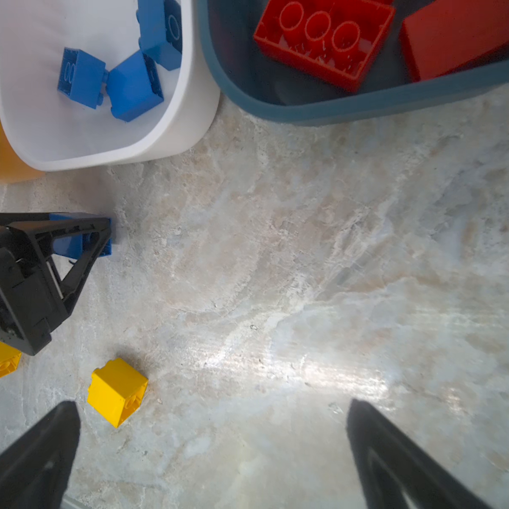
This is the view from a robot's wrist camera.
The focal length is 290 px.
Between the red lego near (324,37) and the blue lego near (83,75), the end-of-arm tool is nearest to the red lego.
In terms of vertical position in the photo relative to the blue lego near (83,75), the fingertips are further down.
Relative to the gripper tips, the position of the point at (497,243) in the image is higher.
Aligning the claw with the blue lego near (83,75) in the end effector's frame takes 3.6 inches to the left and 4.0 inches up.
